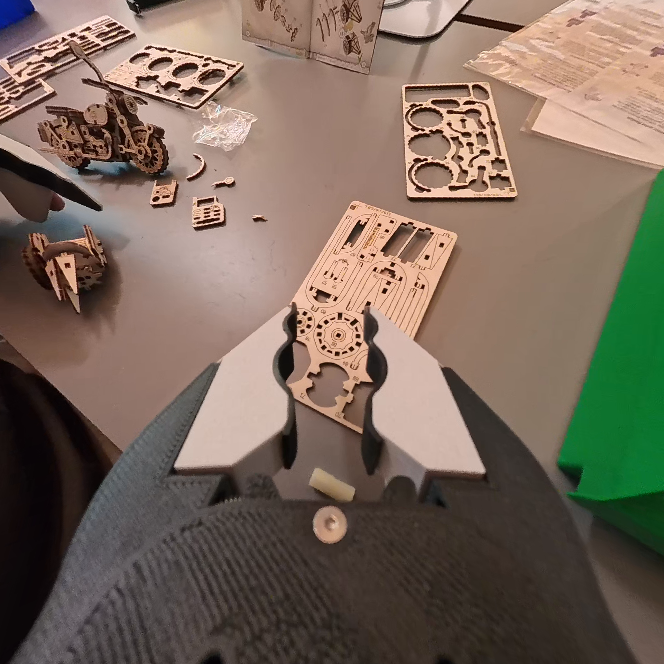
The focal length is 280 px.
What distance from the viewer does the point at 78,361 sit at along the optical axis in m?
0.203

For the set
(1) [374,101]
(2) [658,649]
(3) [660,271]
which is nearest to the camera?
(2) [658,649]

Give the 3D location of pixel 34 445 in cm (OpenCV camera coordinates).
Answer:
(-21.2, 8.0, 19.8)

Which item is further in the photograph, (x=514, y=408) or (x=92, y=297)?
(x=92, y=297)

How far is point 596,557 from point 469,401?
0.145 metres

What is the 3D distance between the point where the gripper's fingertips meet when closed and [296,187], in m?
0.163

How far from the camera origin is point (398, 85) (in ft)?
1.011

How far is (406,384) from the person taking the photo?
8.6 centimetres

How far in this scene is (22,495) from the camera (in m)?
0.183

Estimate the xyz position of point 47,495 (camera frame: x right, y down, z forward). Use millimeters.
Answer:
(-195, 112, 191)

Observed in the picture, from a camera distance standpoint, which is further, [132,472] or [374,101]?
[374,101]

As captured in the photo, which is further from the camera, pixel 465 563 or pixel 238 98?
pixel 238 98

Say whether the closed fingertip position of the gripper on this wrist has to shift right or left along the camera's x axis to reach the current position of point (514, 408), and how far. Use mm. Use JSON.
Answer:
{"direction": "right", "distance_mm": 111}

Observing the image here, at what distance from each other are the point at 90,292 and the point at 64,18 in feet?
1.787

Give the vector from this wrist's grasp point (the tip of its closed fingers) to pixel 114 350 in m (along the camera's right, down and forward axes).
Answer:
(-0.160, 0.028, 0.052)

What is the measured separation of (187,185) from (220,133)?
2.87 inches

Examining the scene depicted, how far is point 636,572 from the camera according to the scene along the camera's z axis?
0.137 m

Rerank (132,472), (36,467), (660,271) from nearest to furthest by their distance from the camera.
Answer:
(132,472), (660,271), (36,467)

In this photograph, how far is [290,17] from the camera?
323 millimetres

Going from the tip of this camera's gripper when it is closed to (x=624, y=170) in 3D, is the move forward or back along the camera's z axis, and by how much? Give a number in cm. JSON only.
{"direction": "forward", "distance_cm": 8.6}

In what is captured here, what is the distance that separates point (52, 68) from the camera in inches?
14.26

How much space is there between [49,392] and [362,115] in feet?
1.240

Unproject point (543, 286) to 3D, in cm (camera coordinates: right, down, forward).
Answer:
(15.3, -3.3, 20.1)

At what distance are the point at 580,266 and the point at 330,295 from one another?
0.185 m

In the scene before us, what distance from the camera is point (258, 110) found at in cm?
30.8

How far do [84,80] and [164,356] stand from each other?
0.958 feet

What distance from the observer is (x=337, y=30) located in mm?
312
